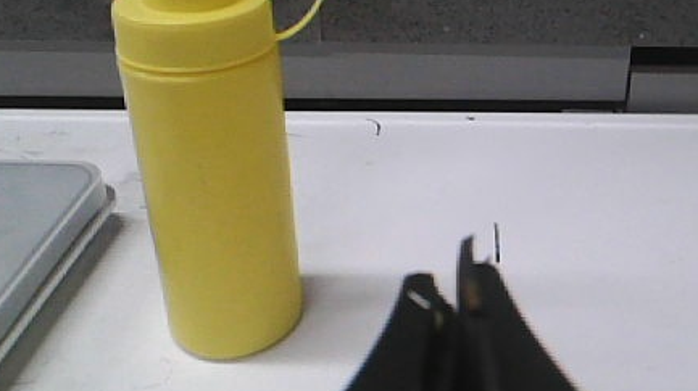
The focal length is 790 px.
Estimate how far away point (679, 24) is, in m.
0.551
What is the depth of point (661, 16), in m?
0.549
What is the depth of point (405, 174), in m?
0.516
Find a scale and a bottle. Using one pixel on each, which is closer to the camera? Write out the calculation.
Scale: at (12, 224), depth ≈ 40.0 cm
Bottle: at (197, 39), depth ≈ 29.8 cm
Depths: 29.8 < 40.0
Answer: bottle
